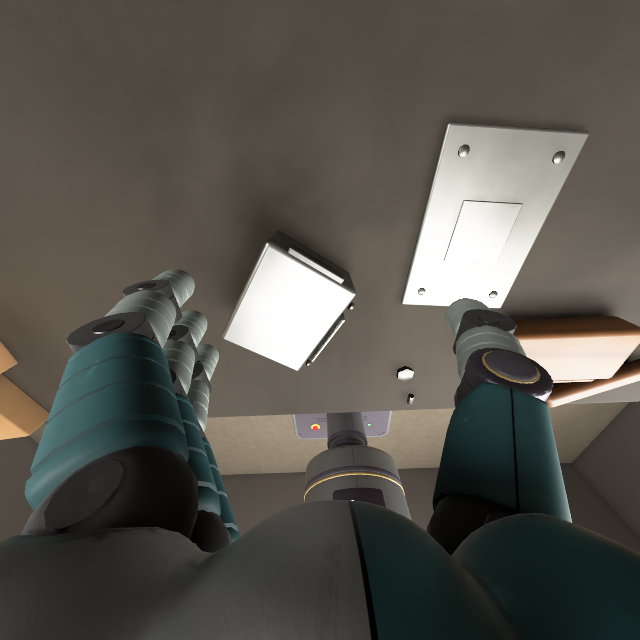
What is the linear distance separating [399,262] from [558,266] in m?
0.234

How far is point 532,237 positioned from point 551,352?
18.2 cm

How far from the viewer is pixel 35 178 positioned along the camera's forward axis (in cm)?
27.4

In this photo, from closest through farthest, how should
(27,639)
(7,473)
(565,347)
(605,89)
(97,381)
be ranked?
(27,639)
(97,381)
(605,89)
(565,347)
(7,473)

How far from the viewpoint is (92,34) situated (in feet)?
0.709

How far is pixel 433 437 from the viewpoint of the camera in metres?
1.816

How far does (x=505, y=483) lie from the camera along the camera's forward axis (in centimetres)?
7.1

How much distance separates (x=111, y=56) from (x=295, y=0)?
0.184m

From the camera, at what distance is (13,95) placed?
237 millimetres

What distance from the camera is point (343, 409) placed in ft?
1.616

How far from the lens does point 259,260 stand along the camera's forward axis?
25.2 centimetres

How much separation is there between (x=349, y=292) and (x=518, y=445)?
0.685ft

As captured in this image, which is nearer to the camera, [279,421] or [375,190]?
[375,190]

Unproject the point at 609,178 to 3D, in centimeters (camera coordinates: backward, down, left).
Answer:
(-28.0, -17.2, -35.1)

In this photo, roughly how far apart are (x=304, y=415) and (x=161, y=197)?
1.159m

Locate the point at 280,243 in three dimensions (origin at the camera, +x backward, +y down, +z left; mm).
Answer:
(-256, -85, 44)

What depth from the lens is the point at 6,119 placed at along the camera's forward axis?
0.246 m

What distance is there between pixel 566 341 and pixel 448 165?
0.313 m

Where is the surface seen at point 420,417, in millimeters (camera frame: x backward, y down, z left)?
(-1688, 714, -736)

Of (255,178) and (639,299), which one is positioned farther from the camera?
(639,299)

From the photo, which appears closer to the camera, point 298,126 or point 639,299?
point 298,126

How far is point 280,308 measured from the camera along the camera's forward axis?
282mm

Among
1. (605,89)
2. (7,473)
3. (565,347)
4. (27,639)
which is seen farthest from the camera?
(7,473)
